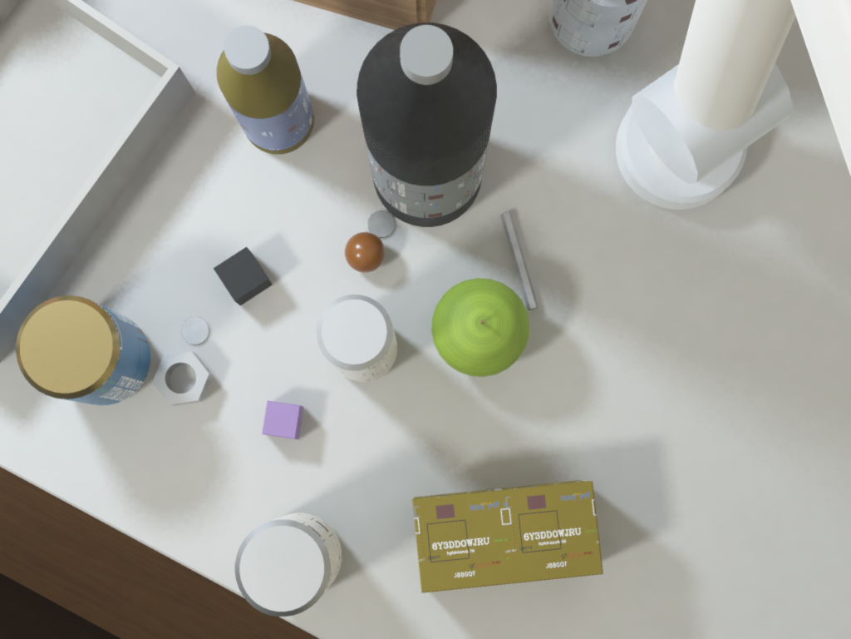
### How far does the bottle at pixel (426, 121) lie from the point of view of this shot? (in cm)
Around 77.1 cm

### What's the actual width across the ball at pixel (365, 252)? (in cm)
Around 3.1 cm

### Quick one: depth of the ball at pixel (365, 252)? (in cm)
Around 99.6 cm

